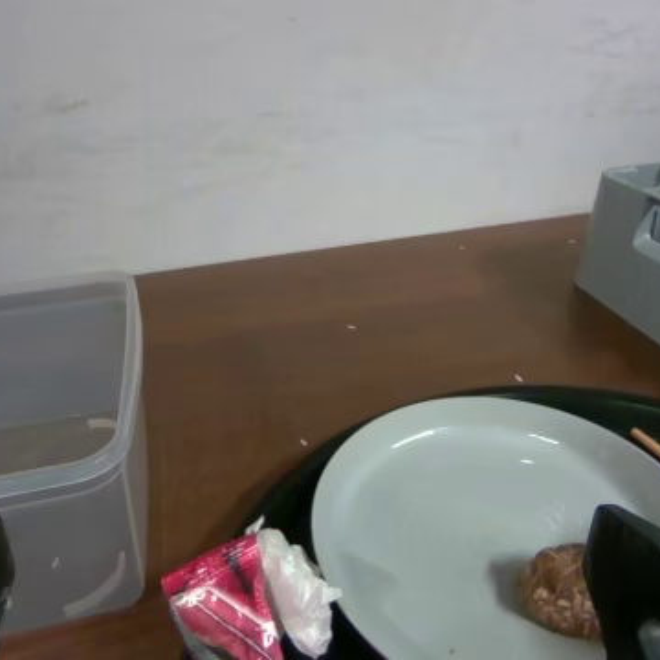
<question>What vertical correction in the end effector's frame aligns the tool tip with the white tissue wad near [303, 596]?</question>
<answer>down by 5.0 inches</answer>
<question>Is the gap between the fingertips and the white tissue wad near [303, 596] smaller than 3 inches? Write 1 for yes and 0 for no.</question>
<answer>0</answer>
